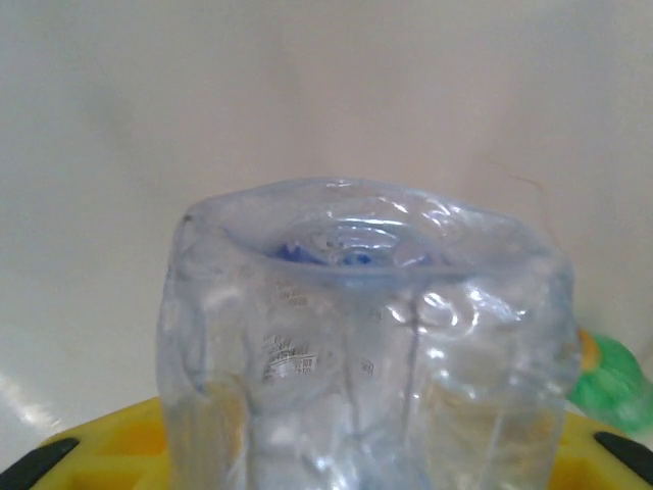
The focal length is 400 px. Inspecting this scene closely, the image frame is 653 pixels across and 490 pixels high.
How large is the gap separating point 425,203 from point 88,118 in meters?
0.167

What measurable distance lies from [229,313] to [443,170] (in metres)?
0.140

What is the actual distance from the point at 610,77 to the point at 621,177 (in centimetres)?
8.8

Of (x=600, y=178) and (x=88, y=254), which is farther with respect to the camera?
(x=600, y=178)

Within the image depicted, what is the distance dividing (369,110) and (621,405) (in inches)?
11.64

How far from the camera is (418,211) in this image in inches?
8.99

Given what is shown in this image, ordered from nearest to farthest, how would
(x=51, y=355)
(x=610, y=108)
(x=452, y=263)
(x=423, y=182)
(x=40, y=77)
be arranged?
(x=40, y=77) < (x=51, y=355) < (x=423, y=182) < (x=452, y=263) < (x=610, y=108)

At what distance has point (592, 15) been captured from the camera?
0.260 meters

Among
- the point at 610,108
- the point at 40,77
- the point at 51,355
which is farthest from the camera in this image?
the point at 610,108

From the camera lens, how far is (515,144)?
0.253 meters

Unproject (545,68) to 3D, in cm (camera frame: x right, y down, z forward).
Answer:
(13.7, -11.0, 25.0)

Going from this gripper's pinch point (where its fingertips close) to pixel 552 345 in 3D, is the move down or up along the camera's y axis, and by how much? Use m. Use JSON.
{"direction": "down", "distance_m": 0.044}

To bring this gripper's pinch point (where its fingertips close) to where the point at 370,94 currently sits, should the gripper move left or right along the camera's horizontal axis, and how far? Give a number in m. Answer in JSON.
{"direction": "right", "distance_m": 0.019}

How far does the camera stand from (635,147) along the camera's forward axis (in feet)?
1.085

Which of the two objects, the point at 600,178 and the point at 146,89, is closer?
the point at 146,89

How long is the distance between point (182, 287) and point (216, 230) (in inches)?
1.10

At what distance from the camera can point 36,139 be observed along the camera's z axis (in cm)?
13.1

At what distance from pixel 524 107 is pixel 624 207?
0.579 ft

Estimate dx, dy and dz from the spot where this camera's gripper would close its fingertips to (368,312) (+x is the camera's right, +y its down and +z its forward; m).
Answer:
(0.021, 0.001, 0.120)

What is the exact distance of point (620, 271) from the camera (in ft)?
1.221

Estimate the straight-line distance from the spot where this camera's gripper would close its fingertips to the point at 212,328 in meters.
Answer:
0.092

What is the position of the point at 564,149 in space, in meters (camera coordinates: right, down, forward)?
(0.168, -0.067, 0.280)

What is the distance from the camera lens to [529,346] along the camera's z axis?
30.1cm

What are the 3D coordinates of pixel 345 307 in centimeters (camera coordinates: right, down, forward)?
(0.9, 3.2, 20.2)

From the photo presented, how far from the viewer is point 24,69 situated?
0.410 ft

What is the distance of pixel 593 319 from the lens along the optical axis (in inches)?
14.47
